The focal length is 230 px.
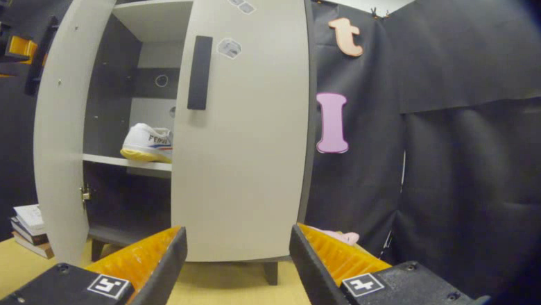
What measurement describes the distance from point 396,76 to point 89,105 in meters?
1.332

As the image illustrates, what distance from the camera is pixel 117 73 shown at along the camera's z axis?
480 millimetres

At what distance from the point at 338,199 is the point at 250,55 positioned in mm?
869

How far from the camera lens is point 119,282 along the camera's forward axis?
61 millimetres

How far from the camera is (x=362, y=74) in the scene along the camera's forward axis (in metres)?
0.988

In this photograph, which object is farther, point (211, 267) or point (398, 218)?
point (398, 218)

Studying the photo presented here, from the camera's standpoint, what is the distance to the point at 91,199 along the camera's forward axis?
0.385 meters

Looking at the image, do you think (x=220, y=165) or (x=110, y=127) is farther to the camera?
(x=110, y=127)

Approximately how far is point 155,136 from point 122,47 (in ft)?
1.261

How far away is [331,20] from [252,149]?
1.063 meters

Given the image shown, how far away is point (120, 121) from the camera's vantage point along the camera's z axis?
0.542 meters

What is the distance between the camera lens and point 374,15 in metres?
1.008

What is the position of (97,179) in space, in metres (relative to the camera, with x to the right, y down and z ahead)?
(-0.417, 0.083, 0.419)

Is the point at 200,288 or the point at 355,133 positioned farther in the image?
the point at 355,133

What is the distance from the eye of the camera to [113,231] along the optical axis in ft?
1.285

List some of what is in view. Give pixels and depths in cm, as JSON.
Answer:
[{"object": "white shoe", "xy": [148, 142], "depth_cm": 35.9}, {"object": "tall pale shoe cabinet", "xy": [238, 117], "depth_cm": 37.9}]

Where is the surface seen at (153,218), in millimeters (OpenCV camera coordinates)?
(-310, 210, 520)

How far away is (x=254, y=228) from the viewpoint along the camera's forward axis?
0.403 metres
